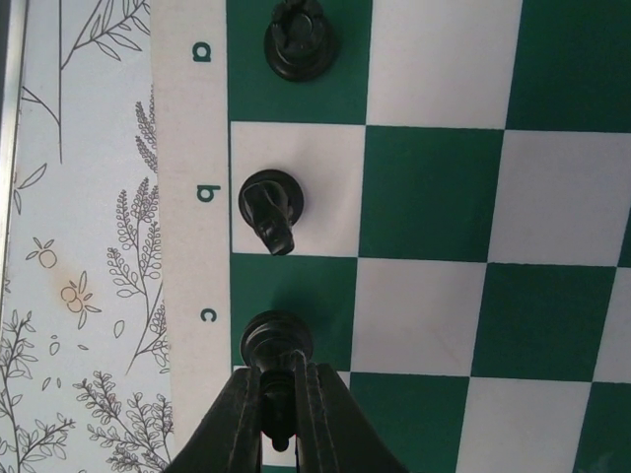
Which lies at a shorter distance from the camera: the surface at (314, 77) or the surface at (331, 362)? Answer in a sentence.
That's the surface at (314, 77).

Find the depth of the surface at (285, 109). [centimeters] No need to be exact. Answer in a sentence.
The camera is 11 centimetres from the surface at (285, 109).

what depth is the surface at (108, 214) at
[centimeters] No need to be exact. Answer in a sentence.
The surface at (108, 214) sits about 12 centimetres away.

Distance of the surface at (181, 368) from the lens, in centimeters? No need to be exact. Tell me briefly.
Roughly 13 centimetres.

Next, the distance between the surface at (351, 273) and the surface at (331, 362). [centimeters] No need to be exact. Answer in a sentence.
The distance is about 3 centimetres.

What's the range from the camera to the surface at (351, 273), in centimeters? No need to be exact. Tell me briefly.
Roughly 13 centimetres.

